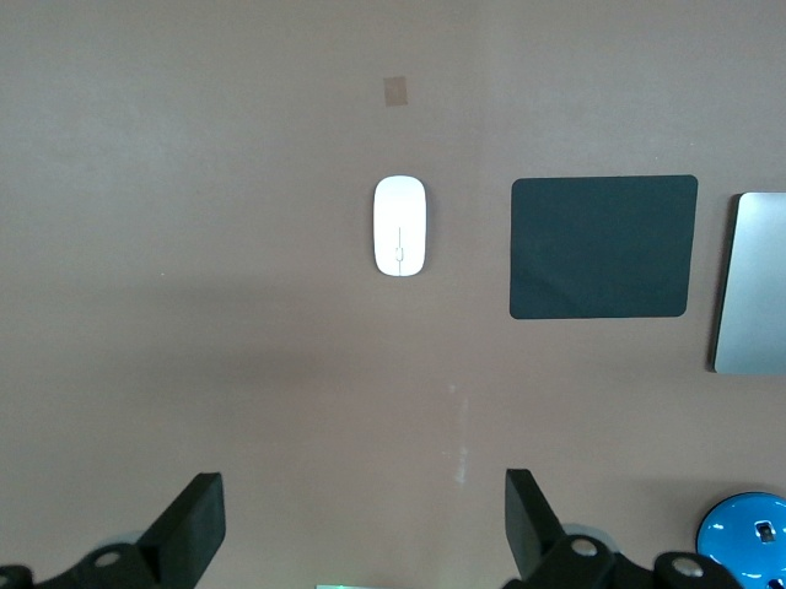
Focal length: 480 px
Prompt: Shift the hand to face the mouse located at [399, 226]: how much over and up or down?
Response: 1 cm to the right; 11 cm up

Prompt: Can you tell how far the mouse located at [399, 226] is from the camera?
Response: 54 cm

